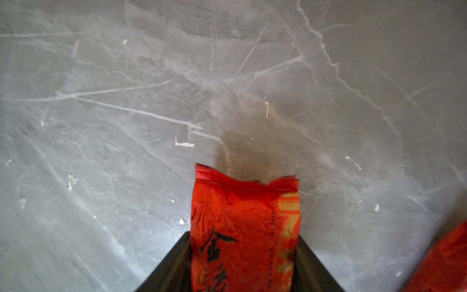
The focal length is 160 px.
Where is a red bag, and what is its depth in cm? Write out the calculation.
Location: (234, 231)
Endpoints: (191, 227), (298, 235)
Span in pixels = √((298 − 191)² + (235 − 227)²) = 107 px
Actual span ≈ 5.2 cm
Distance from the camera = focal length × actual span ÷ span in pixels = 160 × 5.2 ÷ 107 = 7.8 cm
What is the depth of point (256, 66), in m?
0.10
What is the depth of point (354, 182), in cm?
10.2
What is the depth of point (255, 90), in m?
0.10
